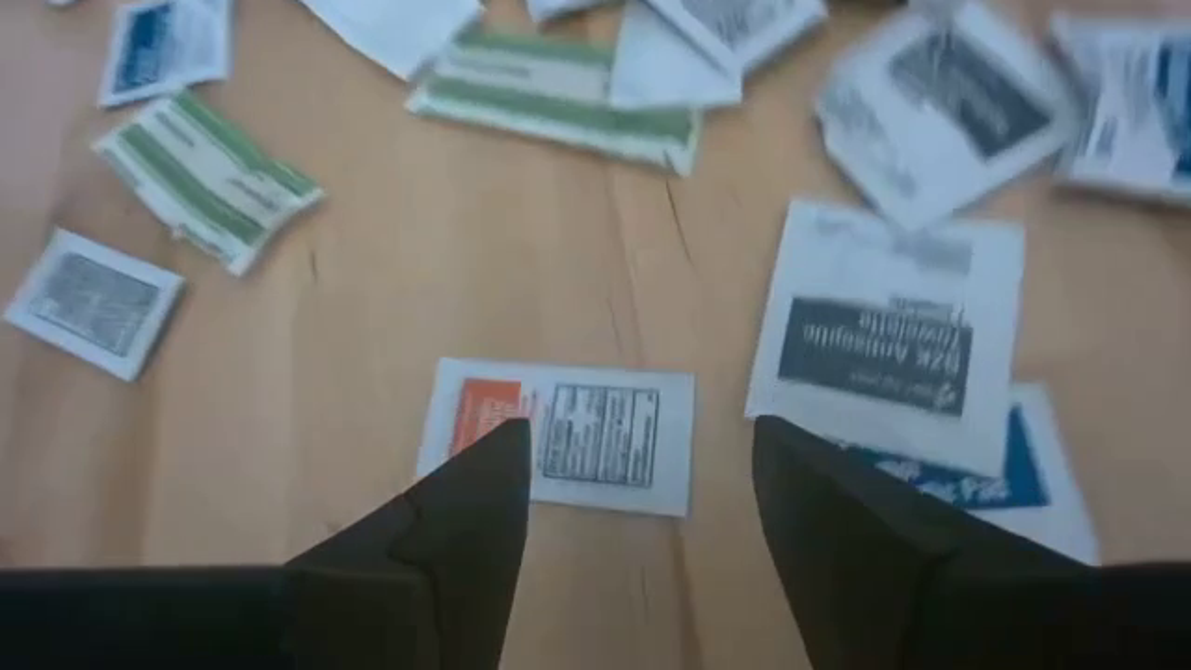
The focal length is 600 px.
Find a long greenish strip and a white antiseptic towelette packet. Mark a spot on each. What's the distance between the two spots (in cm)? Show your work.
Long greenish strip: at (652, 123), depth ~ 15.9 cm
White antiseptic towelette packet: at (950, 103), depth ~ 14.4 cm
Gap in the image plane ~ 7.0 cm
Depth gap = 15.9 - 14.4 = 1.5 cm
Total distance = sqrt(gap in the image plane**2 + depth gap**2) = sqrt(7.0**2 + 1.5**2) = 7.2 cm
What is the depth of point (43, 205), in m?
0.198
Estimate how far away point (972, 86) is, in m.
0.144
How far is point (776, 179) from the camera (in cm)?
14.8
